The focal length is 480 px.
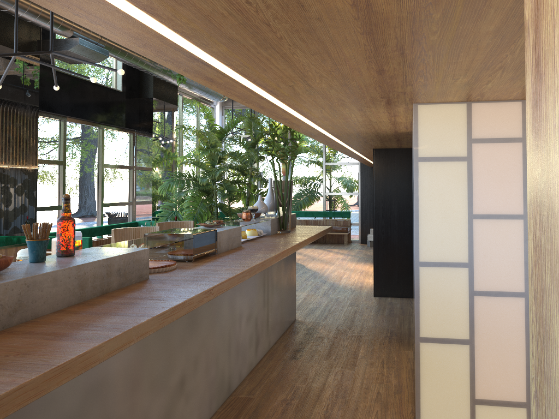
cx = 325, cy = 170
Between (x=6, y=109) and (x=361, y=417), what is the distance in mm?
5660

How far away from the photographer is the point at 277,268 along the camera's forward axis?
4748mm

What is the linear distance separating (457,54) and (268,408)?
2643 millimetres

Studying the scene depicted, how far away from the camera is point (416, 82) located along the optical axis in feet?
7.99

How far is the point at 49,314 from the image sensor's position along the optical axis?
5.71 ft

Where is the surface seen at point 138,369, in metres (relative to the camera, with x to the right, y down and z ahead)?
(-0.90, 0.96, 2.33)

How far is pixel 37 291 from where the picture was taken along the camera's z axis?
1701 mm

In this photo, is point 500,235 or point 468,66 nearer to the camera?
point 468,66

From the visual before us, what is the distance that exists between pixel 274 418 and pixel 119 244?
154cm

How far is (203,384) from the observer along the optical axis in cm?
306

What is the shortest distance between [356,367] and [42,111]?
5902 millimetres

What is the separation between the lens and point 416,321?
3002 millimetres

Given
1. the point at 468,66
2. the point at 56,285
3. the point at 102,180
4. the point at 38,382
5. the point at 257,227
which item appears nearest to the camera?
the point at 38,382

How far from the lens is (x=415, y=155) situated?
3037mm

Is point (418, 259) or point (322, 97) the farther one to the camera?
point (418, 259)

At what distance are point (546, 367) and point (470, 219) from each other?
2.33 metres

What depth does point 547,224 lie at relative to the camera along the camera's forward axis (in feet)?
2.28

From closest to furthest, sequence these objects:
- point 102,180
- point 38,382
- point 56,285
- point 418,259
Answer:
point 38,382 < point 56,285 < point 418,259 < point 102,180

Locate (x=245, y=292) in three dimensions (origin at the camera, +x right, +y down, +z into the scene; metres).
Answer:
(-0.63, 0.97, 3.83)

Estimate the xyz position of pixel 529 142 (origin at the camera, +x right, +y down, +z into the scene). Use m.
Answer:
(0.34, -0.05, 0.80)

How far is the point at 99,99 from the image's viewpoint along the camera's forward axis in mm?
8363

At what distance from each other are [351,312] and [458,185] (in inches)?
129
